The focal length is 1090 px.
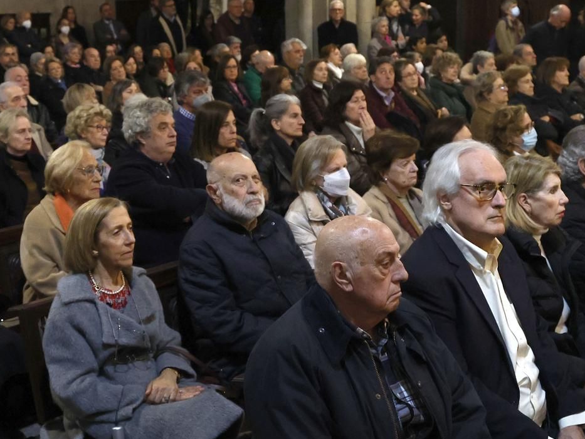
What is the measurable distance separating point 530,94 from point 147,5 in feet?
30.1

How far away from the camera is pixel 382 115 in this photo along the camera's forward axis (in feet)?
28.7

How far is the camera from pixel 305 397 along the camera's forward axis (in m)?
2.65

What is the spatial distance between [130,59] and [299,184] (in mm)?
6502

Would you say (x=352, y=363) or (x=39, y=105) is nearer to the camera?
(x=352, y=363)

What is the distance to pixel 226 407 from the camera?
340 centimetres

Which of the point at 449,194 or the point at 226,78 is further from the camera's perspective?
the point at 226,78

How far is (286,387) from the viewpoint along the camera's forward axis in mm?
2653

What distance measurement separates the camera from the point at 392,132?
5.36 metres

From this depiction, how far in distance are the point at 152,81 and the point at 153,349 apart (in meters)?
7.96

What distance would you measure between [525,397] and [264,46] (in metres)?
14.4

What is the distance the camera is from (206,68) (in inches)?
476

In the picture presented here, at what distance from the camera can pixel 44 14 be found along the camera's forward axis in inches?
584

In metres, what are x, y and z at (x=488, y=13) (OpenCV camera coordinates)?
(2.99, -3.15, 16.83)

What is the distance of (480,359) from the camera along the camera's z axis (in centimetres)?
342

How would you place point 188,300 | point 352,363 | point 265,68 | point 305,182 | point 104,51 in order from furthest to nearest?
point 104,51, point 265,68, point 305,182, point 188,300, point 352,363

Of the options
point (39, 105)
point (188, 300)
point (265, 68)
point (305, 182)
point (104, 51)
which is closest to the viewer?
point (188, 300)

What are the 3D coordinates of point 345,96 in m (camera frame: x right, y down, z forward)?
(0.33, -0.78, 6.95)

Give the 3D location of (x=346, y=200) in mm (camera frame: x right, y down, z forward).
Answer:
(247, -88, 5047)

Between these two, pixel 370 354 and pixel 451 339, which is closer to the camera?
pixel 370 354

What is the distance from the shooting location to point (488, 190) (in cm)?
350

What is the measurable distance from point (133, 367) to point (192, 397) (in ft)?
0.82

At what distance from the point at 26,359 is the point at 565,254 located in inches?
80.2
